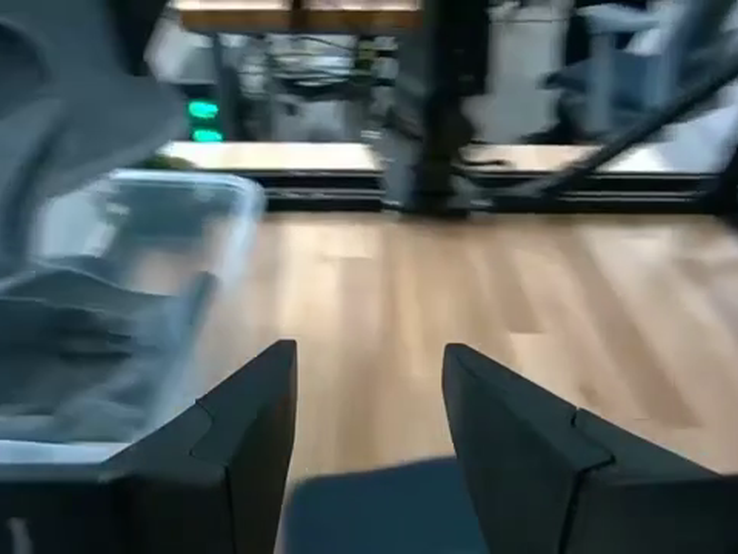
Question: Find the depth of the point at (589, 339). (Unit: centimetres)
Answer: 50.5

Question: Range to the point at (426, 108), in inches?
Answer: 21.1

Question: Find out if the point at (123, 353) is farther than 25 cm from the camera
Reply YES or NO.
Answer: YES.

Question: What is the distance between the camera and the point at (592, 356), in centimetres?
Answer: 48.9

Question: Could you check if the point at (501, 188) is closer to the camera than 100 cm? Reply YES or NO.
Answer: YES.

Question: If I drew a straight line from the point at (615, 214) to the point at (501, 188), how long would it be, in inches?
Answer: 6.0

